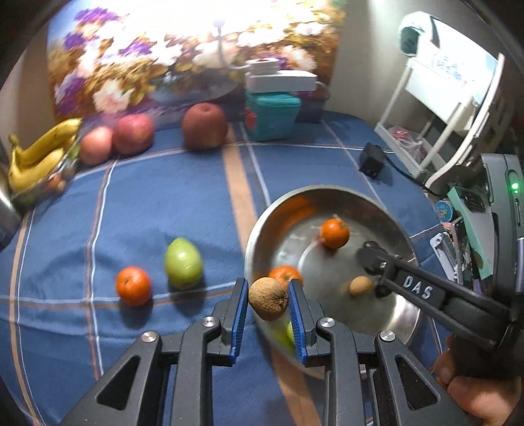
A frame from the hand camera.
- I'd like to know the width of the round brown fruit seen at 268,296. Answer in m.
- around 0.023 m
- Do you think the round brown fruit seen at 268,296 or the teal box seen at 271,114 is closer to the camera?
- the round brown fruit
